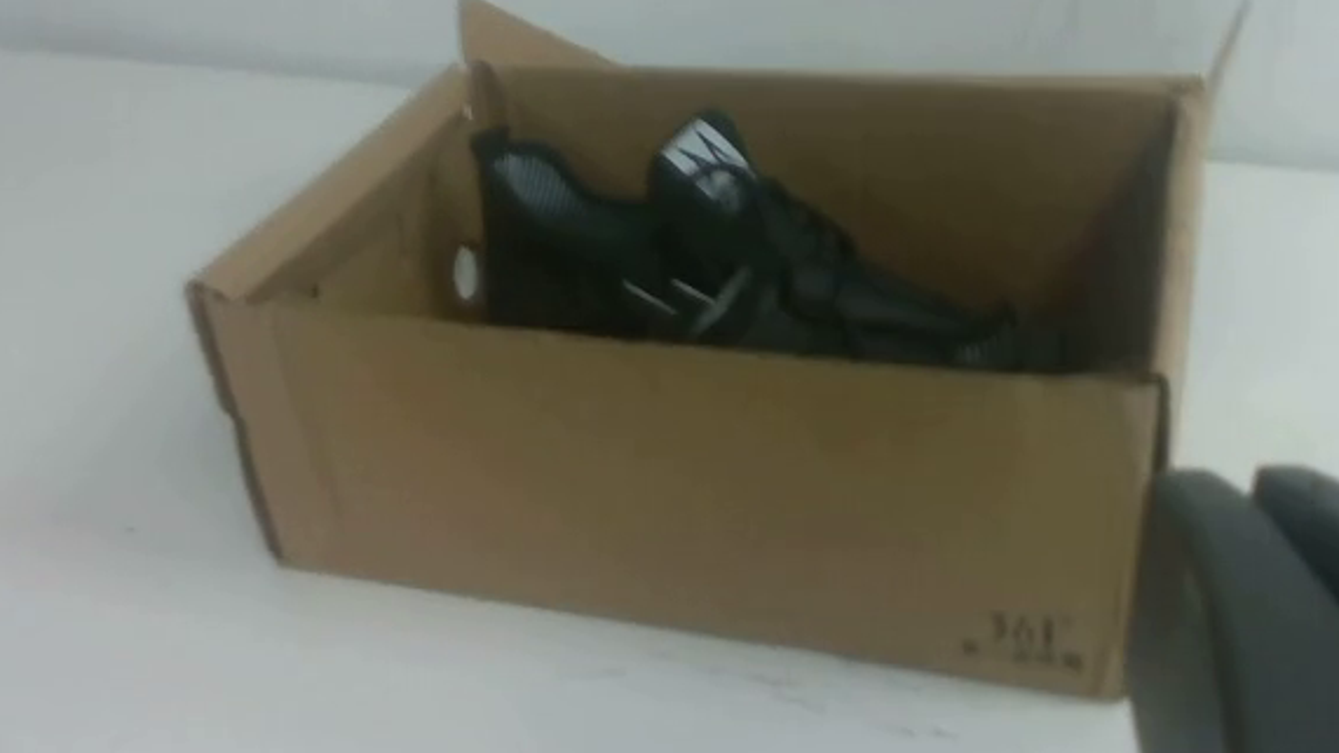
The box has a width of 12.6 inches.
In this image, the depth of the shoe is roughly 22.6 inches.
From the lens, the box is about 17.7 inches away.
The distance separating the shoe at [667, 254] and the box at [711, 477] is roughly 5.8 inches.
